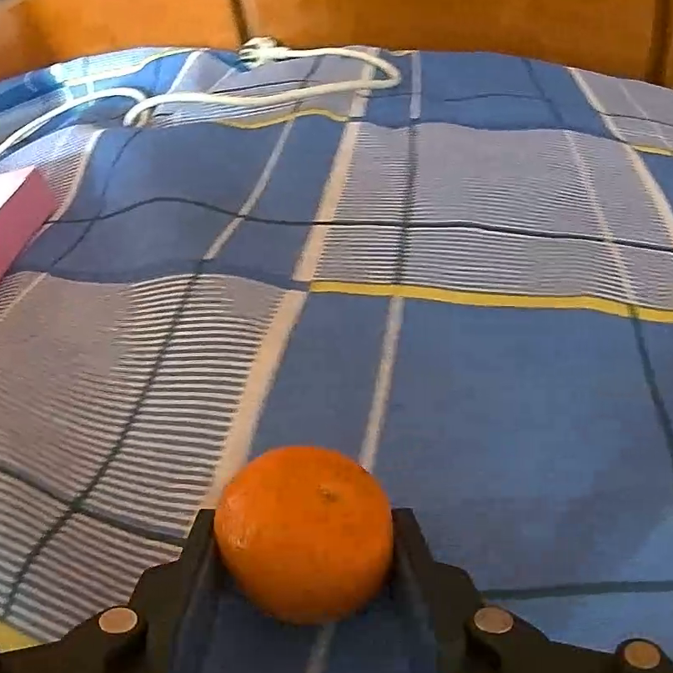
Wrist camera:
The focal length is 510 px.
the orange at pixel <303, 527>, width
In inches, please.
=> 1.5 inches or so.
